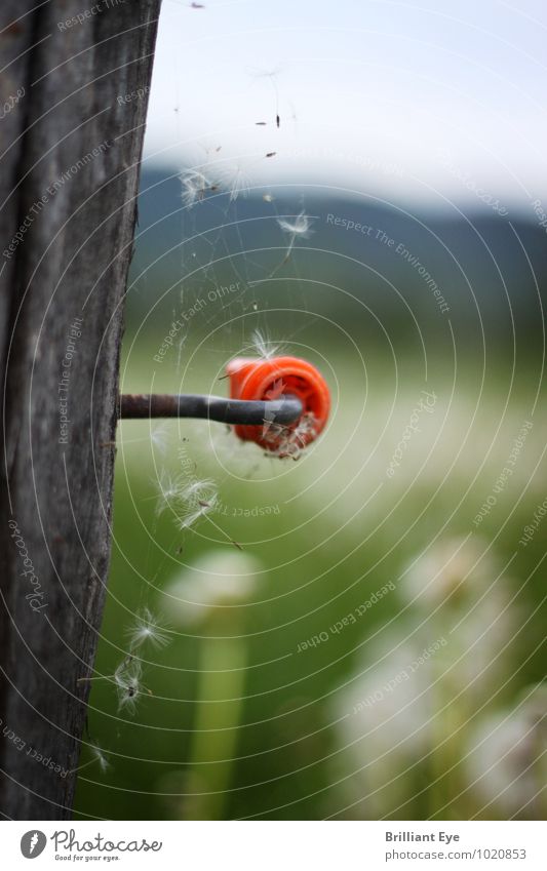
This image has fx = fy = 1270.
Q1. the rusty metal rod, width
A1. 7 mm

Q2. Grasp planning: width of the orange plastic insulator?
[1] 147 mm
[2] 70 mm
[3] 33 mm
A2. [3]

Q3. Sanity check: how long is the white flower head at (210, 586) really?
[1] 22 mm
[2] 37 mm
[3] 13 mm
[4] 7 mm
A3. [2]

